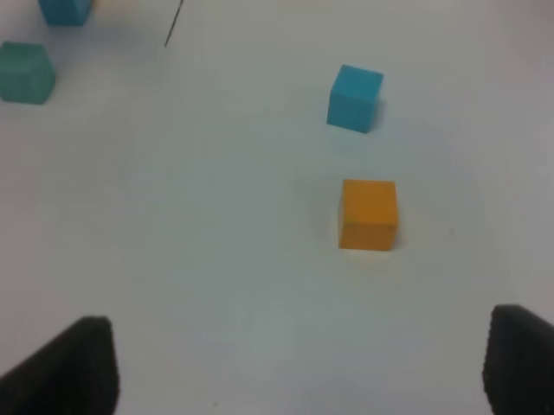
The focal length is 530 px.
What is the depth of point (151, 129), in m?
0.50
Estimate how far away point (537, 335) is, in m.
0.10
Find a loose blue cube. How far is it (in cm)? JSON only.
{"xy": [356, 98], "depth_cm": 46.8}
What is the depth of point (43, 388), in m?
0.09
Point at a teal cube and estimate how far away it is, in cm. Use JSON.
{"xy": [25, 73], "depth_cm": 48.2}
